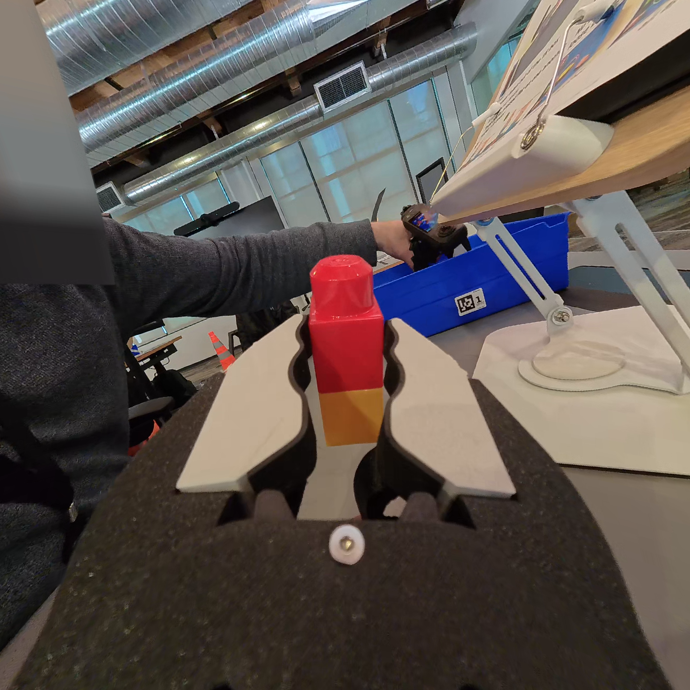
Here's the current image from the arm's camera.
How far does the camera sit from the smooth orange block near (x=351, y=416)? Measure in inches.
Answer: 5.6
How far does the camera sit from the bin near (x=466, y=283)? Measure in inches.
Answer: 16.3
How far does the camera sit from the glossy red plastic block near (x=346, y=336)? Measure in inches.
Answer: 4.8
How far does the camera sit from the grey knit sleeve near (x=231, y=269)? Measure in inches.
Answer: 19.2
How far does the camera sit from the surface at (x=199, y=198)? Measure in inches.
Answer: 192.1
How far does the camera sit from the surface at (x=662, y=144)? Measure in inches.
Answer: 3.3
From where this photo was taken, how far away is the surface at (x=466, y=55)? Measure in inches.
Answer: 153.1
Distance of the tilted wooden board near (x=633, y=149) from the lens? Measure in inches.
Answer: 3.7
